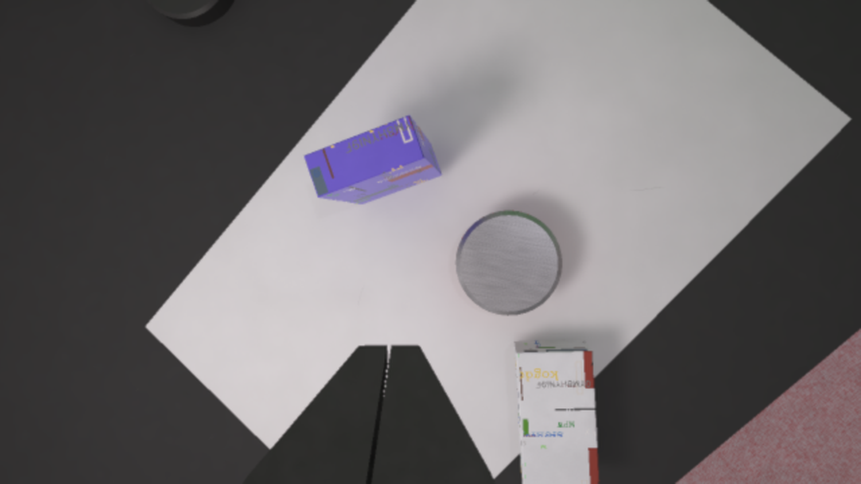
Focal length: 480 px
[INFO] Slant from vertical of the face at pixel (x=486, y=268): 90°
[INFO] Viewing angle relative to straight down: 8°
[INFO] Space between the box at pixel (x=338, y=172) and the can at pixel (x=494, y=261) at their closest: 5.1 cm
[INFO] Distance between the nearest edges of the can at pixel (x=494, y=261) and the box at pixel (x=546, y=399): 2.8 cm
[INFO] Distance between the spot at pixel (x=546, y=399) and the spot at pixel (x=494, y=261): 11.6 cm
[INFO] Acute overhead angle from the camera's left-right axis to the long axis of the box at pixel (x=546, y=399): 87°
